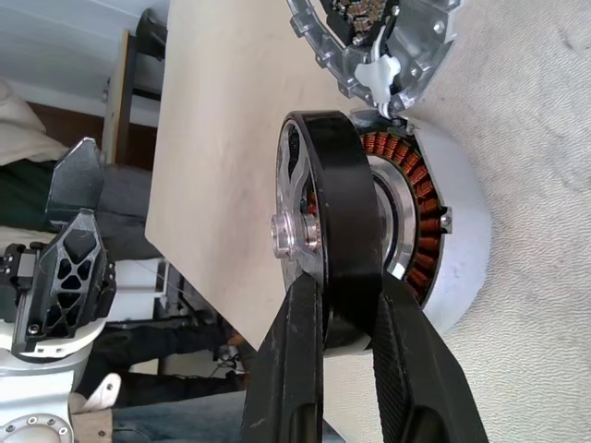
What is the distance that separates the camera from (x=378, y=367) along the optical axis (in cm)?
7.4

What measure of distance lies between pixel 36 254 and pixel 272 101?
0.186 m

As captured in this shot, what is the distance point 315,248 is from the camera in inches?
3.59

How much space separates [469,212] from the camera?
0.391ft

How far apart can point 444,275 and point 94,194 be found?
0.706 feet

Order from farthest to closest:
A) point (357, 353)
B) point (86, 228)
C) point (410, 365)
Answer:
1. point (86, 228)
2. point (357, 353)
3. point (410, 365)

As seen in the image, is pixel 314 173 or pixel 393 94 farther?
pixel 393 94

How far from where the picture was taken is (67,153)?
0.712 feet

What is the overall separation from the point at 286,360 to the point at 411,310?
0.029 metres

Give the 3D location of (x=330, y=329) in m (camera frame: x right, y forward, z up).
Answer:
(0.009, 0.084, -0.025)

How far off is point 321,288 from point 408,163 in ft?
0.216

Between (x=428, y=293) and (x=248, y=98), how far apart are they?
254 mm

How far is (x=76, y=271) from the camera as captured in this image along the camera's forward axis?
0.167 m

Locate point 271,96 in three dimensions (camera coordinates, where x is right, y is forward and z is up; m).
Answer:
(-0.016, 0.284, 0.096)

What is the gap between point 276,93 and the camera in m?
0.276

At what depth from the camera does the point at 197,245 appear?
1.367 feet

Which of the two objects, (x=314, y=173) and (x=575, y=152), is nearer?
(x=314, y=173)

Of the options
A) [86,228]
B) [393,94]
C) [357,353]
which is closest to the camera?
[357,353]

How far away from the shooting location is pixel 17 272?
0.185 meters

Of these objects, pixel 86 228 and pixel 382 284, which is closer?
pixel 382 284

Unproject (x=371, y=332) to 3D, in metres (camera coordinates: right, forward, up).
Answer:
(0.019, 0.086, -0.027)

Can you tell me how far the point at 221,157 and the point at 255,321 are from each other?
6.71 inches

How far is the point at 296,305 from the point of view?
7.6cm
